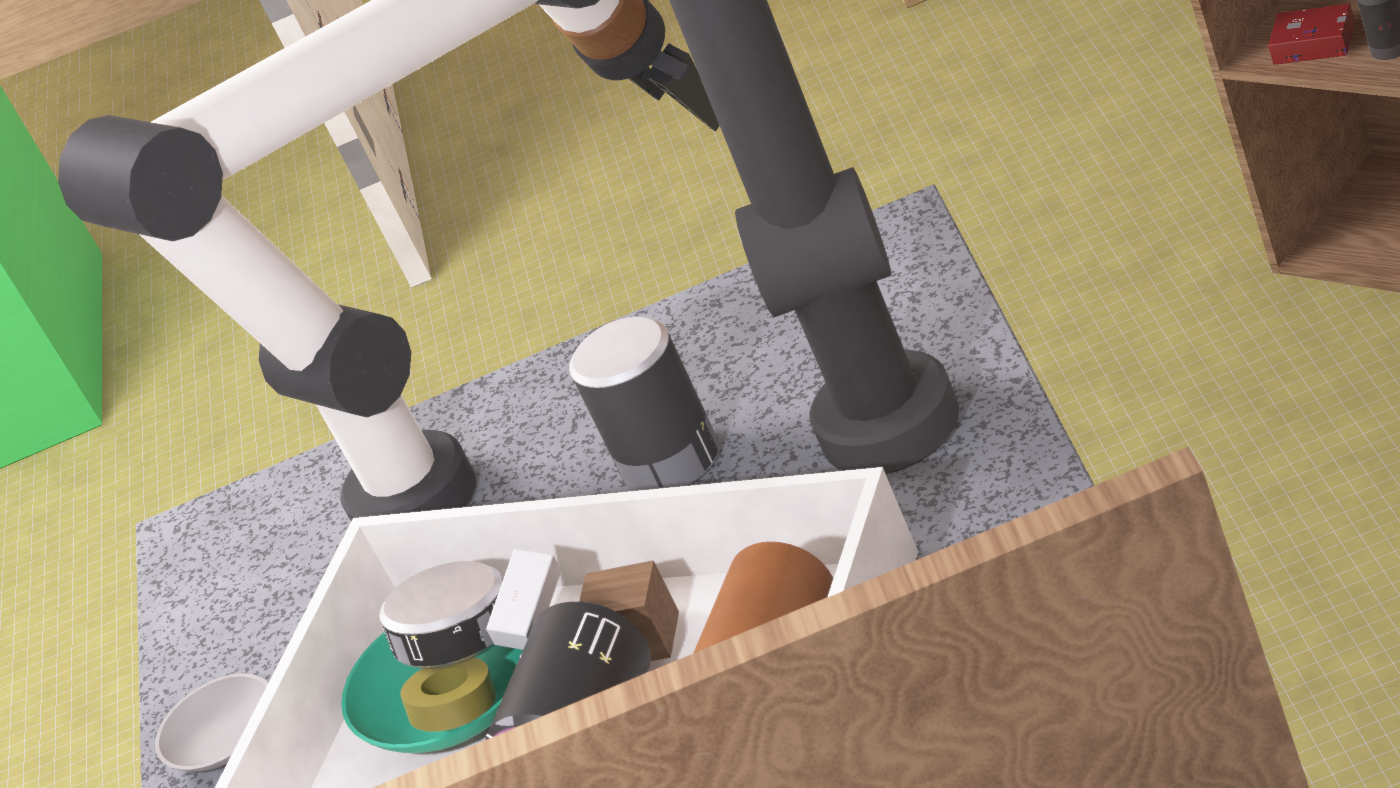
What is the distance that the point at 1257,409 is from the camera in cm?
321.6

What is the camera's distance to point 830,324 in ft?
6.000

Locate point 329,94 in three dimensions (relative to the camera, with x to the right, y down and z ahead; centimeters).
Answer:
(-25.0, -20.2, 186.4)

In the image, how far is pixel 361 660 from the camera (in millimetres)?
1871

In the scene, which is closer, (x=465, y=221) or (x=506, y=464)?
(x=506, y=464)

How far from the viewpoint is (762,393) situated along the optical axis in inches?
79.00

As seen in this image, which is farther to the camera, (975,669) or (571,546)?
(571,546)

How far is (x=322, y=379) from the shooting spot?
6.323 ft

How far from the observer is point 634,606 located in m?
1.786

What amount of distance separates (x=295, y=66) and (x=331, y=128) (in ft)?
6.958

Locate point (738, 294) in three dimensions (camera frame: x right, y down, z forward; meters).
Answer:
(0.030, -0.076, 2.118)

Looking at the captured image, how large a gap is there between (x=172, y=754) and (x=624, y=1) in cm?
63.0

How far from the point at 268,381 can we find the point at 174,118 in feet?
0.776

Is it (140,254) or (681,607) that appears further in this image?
(140,254)

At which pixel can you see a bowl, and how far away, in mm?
(209, 723), 1932 mm

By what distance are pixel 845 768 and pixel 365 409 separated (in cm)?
73.5

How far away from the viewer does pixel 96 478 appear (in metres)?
4.027

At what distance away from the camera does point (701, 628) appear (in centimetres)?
182.1
